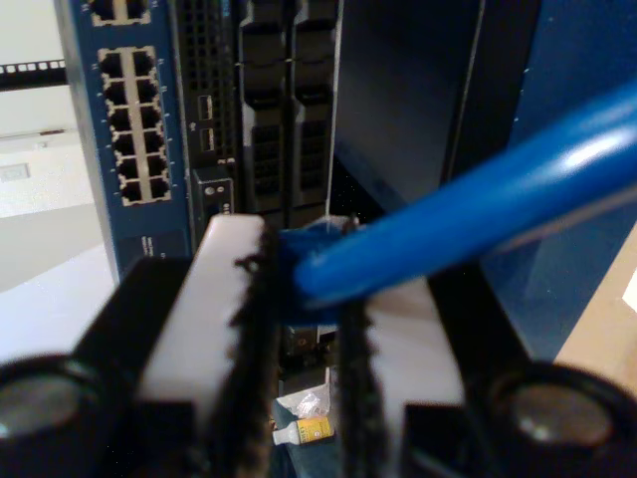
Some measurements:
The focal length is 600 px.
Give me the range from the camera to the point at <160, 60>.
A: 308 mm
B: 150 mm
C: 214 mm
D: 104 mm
A: 308 mm
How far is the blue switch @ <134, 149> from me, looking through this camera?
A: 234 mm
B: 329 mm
B: 329 mm
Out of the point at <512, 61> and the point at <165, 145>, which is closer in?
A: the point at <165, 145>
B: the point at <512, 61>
A: the point at <165, 145>
